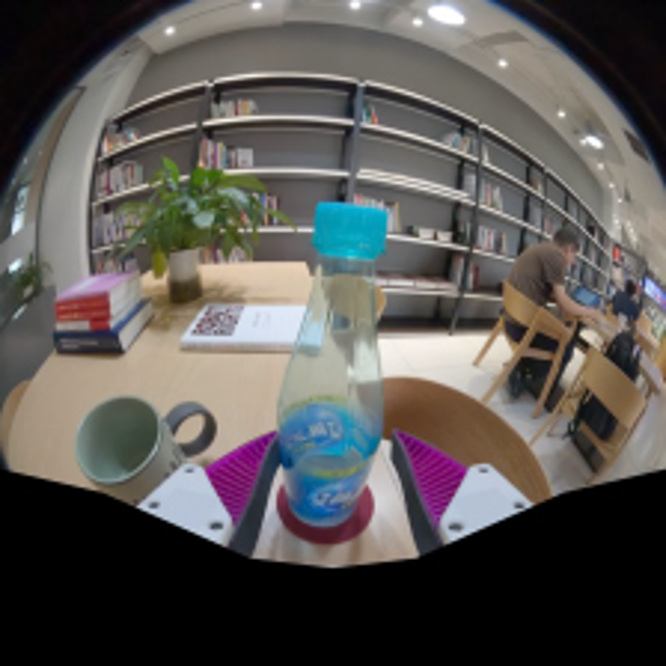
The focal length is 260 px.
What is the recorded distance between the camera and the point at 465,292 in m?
2.109

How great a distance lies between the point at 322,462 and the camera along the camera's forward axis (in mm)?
124

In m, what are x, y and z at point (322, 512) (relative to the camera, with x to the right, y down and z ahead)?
(-0.008, 0.130, 0.153)

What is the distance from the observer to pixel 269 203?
1.621 m

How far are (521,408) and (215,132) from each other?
2932 millimetres

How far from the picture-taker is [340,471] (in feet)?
0.418

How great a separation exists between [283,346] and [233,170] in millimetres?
1563

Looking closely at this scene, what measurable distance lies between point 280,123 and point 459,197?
1476 mm

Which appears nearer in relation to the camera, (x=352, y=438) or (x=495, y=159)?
(x=352, y=438)

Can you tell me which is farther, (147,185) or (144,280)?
(147,185)

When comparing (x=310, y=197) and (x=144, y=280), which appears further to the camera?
(x=310, y=197)

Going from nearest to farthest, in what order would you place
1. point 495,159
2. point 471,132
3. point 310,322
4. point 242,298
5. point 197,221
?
point 310,322, point 197,221, point 242,298, point 471,132, point 495,159

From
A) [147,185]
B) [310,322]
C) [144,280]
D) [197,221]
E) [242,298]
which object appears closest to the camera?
[310,322]

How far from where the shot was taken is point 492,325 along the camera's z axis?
8.242 ft

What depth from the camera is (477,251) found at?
75.45 inches

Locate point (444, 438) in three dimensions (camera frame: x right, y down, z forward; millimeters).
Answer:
(185, 178, 382)

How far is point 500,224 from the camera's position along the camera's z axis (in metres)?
2.094

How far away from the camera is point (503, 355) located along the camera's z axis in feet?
6.522

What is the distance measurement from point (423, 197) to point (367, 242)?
2.280 m

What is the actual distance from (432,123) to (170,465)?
2.588m

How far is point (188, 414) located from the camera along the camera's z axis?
185mm

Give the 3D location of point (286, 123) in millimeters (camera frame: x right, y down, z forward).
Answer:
(-342, -1502, 1384)

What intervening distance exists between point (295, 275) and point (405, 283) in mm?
1329
